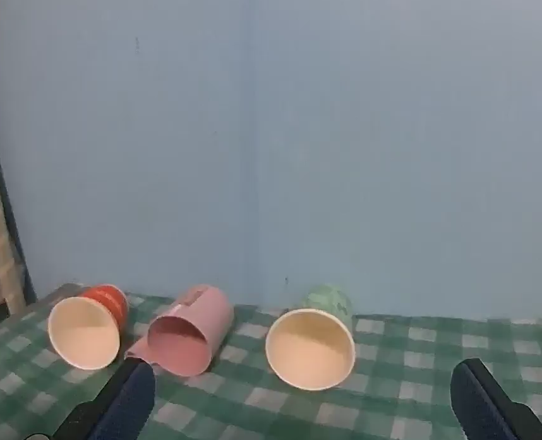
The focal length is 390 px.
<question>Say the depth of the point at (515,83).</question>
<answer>Approximately 14.8 inches.</answer>
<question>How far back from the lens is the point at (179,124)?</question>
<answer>It's 20.2 inches away.</answer>
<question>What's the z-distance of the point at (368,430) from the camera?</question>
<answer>I'd estimate 11.5 inches.</answer>
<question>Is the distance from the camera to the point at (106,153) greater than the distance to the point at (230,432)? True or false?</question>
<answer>True</answer>
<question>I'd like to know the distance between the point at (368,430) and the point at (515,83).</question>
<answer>Just about 16.2 inches.</answer>
